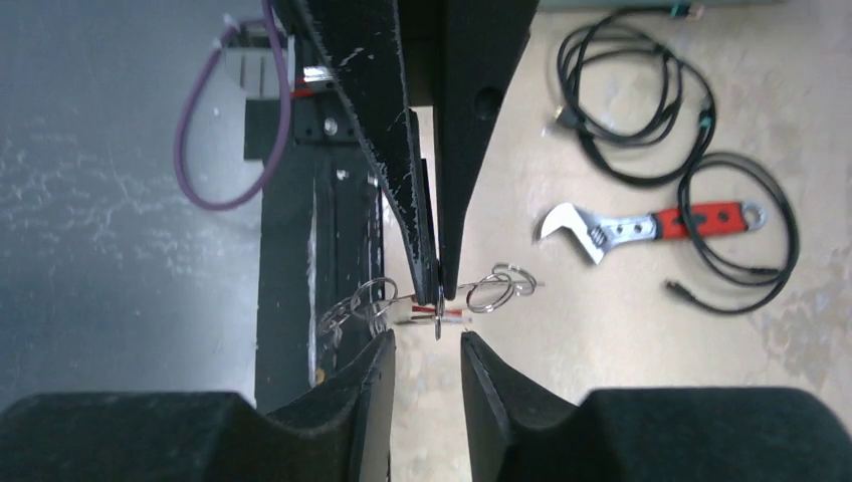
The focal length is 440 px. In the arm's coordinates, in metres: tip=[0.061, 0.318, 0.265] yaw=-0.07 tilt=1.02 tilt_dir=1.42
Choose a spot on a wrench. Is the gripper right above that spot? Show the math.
Wrench: at (722, 218)
Going straight down, the gripper lands at: (397, 330)
Error right in the picture ≈ 0.337 m
Error up in the picture ≈ 0.114 m
Picture right, in the arm's axes = (cos(yaw), sin(yaw)) = (cos(-0.07), sin(-0.07)) = (0.998, -0.070)
Picture up, in the arm's axes = (-sin(yaw), cos(yaw)) = (0.070, 0.998)
Move = error right × picture right + error up × picture up = 0.337 × (0.998, -0.070) + 0.114 × (0.070, 0.998) = (0.344, 0.090) m
New position = tip + move = (0.061, 0.318) + (0.344, 0.090) = (0.405, 0.408) m
Length of the move = √(0.344² + 0.090²) = 0.356 m
Lined up (within 0.02 m)? 0.356 ≥ 0.02, so no
